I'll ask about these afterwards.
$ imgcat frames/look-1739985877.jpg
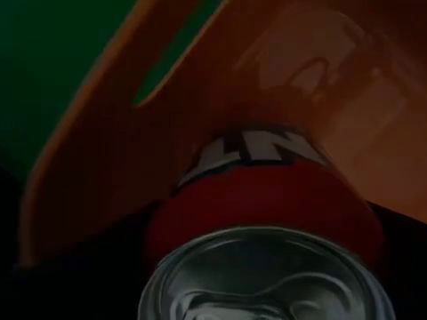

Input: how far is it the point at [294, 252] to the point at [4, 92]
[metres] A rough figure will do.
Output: 0.20m
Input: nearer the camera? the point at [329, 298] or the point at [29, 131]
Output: the point at [329, 298]
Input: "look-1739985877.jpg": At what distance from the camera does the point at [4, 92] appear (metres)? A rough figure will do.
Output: 0.19m
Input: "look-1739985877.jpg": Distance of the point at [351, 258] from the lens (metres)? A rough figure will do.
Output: 0.07m
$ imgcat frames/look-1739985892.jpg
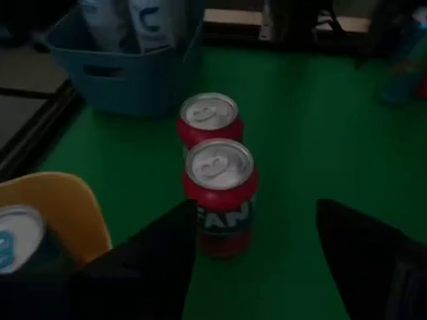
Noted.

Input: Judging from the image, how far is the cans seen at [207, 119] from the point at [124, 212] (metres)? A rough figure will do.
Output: 0.16m
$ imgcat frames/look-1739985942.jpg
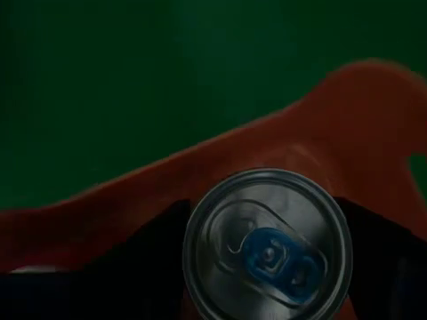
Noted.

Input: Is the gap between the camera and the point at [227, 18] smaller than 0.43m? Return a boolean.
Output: true
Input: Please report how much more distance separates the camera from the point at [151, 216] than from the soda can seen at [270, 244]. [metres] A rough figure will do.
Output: 0.15m
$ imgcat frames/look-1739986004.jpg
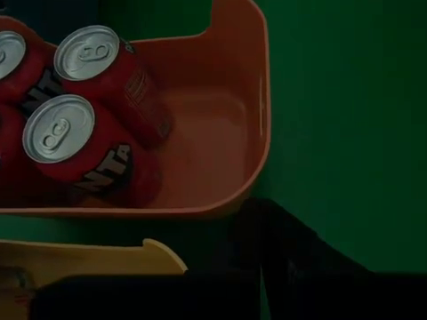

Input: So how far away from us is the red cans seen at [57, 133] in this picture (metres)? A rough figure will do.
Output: 0.20m
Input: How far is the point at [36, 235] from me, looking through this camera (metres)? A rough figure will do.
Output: 0.31m
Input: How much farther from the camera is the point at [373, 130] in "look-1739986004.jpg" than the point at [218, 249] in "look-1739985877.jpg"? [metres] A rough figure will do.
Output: 0.22m
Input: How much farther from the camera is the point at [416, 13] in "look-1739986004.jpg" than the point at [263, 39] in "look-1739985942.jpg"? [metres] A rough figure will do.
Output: 0.07m
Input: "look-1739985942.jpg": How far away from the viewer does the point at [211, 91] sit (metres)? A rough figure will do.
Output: 0.26m
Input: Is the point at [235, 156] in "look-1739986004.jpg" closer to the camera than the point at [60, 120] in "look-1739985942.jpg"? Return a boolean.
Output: false
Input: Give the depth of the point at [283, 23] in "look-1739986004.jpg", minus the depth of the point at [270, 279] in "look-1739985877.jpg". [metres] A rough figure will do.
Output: 0.29m
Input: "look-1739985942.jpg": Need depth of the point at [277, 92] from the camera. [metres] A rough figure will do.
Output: 0.26m
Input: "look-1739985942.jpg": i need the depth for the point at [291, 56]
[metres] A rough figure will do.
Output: 0.26m
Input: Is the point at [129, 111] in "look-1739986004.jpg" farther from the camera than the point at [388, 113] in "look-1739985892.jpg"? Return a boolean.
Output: false
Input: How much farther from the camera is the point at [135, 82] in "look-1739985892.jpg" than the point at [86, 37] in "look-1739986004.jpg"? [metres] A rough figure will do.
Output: 0.17m
